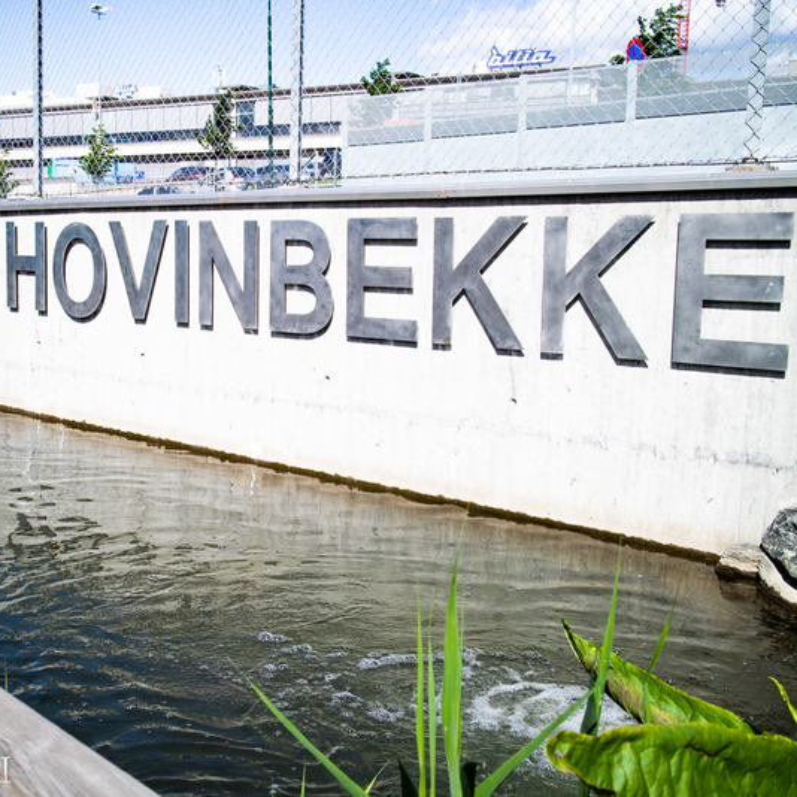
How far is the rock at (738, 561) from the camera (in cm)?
472.3
